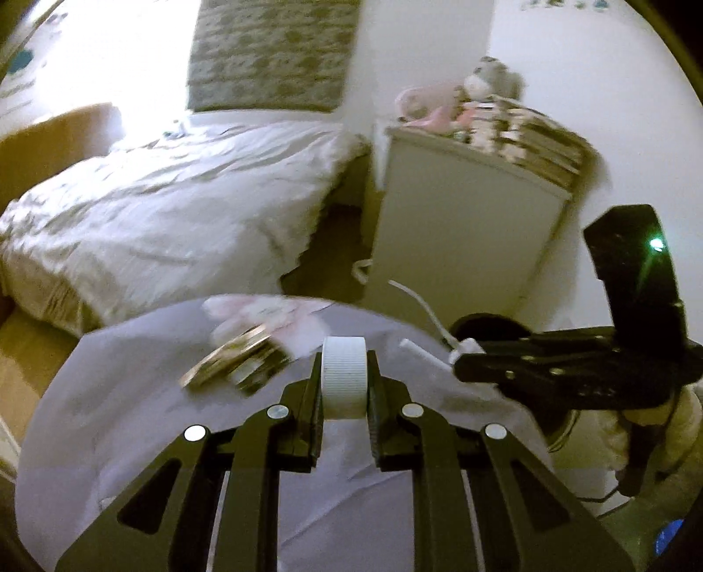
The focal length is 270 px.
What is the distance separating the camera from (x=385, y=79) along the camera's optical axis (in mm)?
1297

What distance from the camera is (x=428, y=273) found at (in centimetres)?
80.9

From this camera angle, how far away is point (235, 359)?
0.24 metres

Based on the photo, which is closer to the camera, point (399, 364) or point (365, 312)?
point (399, 364)

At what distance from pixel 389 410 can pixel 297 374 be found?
0.18m

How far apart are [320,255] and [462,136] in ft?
2.98

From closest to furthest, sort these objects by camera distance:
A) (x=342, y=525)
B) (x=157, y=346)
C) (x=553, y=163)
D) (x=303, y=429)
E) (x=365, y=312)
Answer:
(x=303, y=429), (x=342, y=525), (x=157, y=346), (x=365, y=312), (x=553, y=163)

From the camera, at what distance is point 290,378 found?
242mm

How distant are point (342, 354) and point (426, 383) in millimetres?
184

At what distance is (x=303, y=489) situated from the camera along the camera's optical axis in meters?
0.17

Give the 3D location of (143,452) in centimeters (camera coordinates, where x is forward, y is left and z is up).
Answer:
(15.2, 17.5, -13.7)

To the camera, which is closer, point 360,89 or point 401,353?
point 401,353

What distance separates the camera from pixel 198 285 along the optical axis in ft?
1.36

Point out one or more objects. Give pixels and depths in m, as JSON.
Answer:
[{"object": "wrappers", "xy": [239, 362], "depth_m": 0.244}, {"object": "worktop", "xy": [131, 417], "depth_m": 0.171}]

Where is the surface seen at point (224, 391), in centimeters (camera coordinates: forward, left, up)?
(22.1, 11.3, -9.1)

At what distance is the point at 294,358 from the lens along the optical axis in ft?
0.84

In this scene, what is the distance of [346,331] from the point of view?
28.9 centimetres

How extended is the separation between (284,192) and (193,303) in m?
0.66
